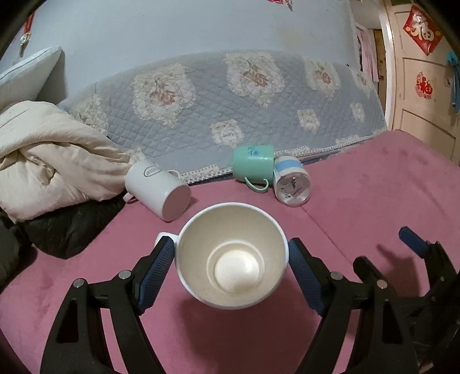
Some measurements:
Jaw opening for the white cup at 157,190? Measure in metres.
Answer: Approximately 0.077 metres.
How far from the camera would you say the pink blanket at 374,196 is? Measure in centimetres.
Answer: 29.0 centimetres or so.
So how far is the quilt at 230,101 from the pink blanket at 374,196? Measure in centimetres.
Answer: Best guess: 46.0 centimetres.
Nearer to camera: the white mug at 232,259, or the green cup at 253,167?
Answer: The white mug is closer to the camera.
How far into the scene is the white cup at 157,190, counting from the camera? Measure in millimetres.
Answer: Roughly 273 millimetres from the viewpoint.
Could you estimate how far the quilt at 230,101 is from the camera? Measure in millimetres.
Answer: Estimated at 479 millimetres.
